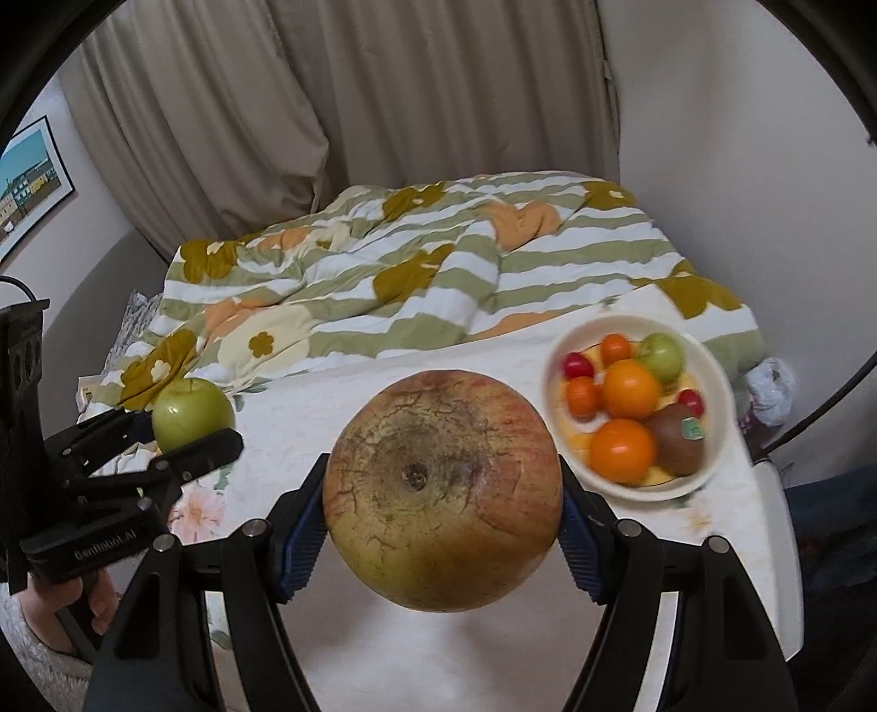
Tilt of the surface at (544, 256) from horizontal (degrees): 4
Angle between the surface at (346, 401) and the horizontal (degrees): 0
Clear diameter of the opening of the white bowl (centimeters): 18.8
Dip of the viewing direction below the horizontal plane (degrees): 48
